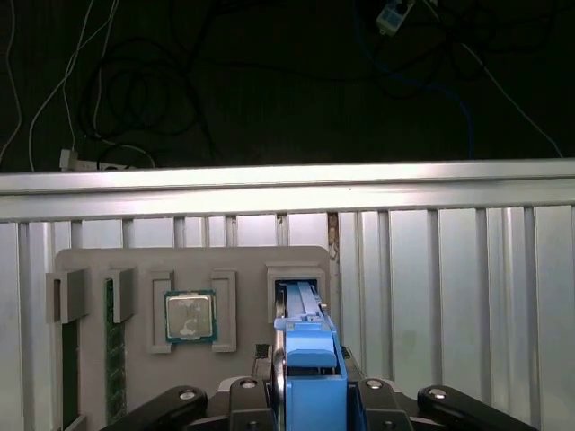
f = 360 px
the processor chip at (189, 316) breadth:
37 millimeters
point-to-point distance the disk at (310, 358)–the processor chip at (189, 316):
157 millimeters
the grey holder plate at (243, 262)–the green memory stick at (112, 358) distance:
113 millimeters
